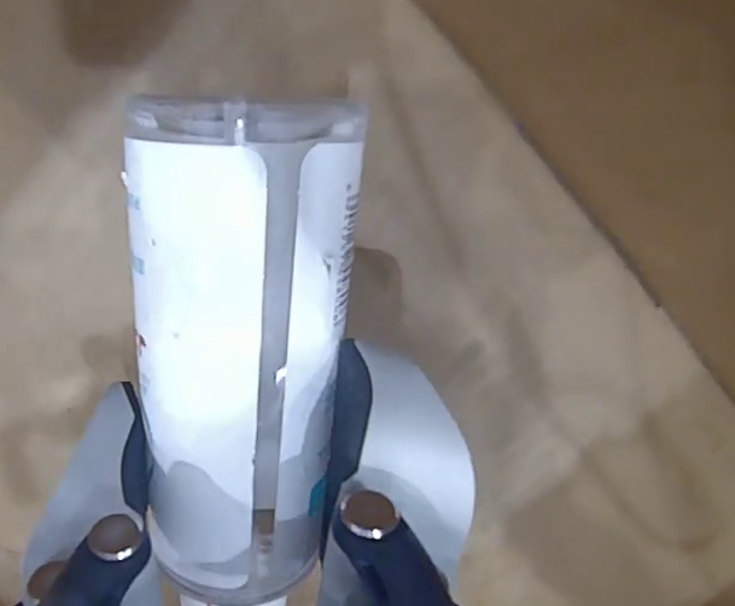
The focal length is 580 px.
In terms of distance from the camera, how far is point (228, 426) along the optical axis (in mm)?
91

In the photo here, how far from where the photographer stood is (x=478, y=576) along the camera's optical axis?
0.584ft

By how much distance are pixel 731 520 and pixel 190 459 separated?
0.547 ft

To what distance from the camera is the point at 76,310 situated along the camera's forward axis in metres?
0.14

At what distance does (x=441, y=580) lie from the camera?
0.08m

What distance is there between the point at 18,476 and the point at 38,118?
0.325 feet

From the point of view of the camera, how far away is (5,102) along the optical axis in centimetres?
12.1

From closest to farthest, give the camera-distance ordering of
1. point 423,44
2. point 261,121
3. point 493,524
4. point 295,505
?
point 261,121 → point 295,505 → point 423,44 → point 493,524

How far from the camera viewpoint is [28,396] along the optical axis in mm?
142

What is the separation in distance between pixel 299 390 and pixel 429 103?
7.4 centimetres

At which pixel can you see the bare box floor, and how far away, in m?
(495, 402), 0.160 m

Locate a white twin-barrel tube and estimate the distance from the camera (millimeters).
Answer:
[229, 269], 82 millimeters

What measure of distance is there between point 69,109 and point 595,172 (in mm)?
113

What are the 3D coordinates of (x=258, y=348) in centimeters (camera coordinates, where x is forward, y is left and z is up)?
(8.8, 1.7, -0.8)

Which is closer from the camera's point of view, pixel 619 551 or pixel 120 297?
pixel 120 297

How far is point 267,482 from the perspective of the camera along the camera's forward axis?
9.6 centimetres

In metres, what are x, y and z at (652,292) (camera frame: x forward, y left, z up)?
(0.155, -0.068, 0.001)

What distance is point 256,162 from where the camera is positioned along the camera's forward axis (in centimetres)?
7.8

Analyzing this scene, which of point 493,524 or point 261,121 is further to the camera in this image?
point 493,524
